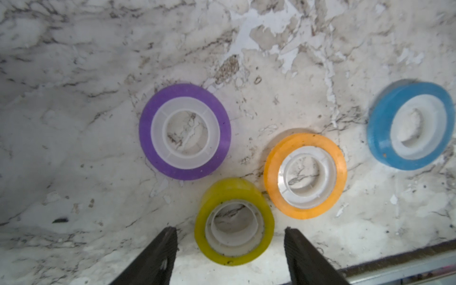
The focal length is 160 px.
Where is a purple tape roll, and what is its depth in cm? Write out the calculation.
Location: (190, 91)
Opposite edges: (139, 132), (230, 132)
Size in pixels = 230 - 139 = 91 px
Physical size ~ 5.4 cm
Distance from the camera = focal length * physical size / size in pixels = 160 * 5.4 / 91 = 9.5 cm
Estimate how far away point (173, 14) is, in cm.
9.1
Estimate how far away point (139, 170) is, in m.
0.10
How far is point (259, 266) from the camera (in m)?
0.12
